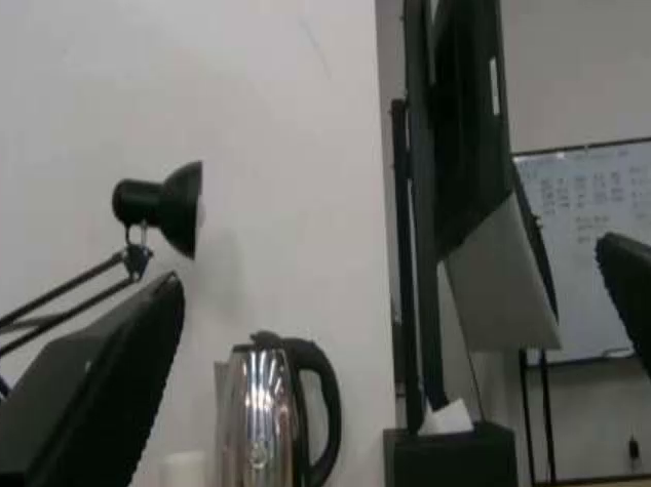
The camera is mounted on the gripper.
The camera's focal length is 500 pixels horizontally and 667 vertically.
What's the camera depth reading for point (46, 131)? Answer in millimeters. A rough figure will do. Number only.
1090
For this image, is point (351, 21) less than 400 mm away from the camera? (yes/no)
No.
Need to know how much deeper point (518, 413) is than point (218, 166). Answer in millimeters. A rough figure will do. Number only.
1875
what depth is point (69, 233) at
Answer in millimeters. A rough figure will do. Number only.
1063
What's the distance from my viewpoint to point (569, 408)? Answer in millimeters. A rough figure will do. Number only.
2818
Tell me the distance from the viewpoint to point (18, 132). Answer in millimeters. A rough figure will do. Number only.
1098
